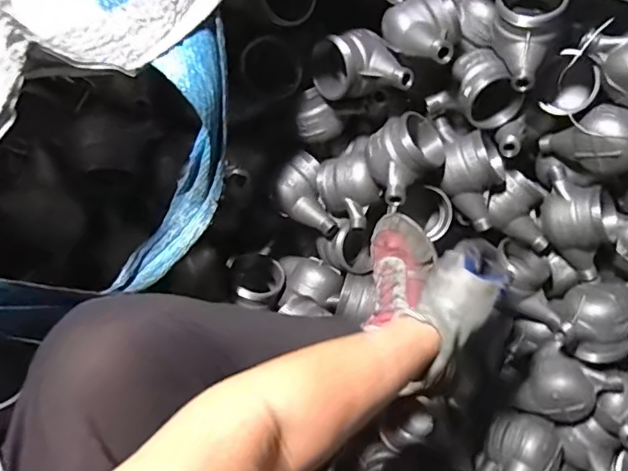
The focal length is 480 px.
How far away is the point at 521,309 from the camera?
0.66 m

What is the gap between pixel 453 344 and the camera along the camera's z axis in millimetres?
417

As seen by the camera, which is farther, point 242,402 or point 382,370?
point 382,370

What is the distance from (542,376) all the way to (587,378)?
2.21 inches

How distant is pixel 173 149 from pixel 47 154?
13.3cm

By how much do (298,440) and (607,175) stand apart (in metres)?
0.50

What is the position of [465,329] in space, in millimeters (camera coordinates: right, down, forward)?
(137, 84, 423)

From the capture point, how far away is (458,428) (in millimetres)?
641

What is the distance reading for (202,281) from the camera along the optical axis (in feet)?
2.28

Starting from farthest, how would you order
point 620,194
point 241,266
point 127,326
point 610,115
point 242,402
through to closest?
point 241,266
point 620,194
point 610,115
point 127,326
point 242,402

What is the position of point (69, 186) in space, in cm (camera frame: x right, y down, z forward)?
(-26.5, -5.6, 56.8)

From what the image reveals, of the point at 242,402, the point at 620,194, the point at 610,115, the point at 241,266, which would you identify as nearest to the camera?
the point at 242,402

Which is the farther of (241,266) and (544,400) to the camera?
(241,266)

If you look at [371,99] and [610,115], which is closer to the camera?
[610,115]

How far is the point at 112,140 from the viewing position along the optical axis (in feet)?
1.86

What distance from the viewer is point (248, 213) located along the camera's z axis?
73.8 centimetres

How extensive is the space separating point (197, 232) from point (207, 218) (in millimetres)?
19

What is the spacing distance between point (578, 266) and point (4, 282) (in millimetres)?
649

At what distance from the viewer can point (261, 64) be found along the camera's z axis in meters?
0.62

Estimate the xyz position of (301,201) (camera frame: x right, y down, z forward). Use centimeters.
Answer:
(-1.4, -4.8, 67.9)

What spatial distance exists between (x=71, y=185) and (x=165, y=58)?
19.6 centimetres

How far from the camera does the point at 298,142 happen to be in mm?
684

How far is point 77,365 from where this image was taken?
347mm
